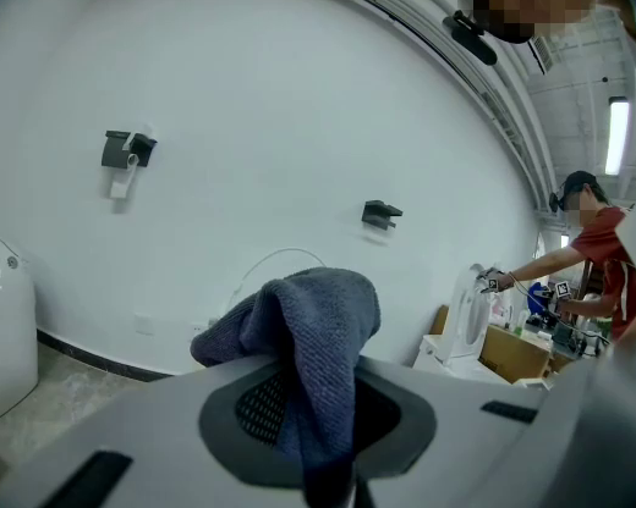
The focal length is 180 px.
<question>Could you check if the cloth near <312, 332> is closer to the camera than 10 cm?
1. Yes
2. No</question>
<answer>1</answer>
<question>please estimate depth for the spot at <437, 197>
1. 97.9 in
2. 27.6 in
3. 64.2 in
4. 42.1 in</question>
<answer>4</answer>
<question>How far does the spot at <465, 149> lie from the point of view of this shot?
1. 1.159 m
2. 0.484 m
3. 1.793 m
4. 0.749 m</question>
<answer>1</answer>
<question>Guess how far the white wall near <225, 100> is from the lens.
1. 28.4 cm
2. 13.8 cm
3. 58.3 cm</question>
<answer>3</answer>
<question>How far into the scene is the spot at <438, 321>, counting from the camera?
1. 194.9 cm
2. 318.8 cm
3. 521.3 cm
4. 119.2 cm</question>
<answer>4</answer>
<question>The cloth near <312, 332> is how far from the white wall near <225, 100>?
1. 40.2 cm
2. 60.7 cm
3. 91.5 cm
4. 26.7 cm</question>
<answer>3</answer>
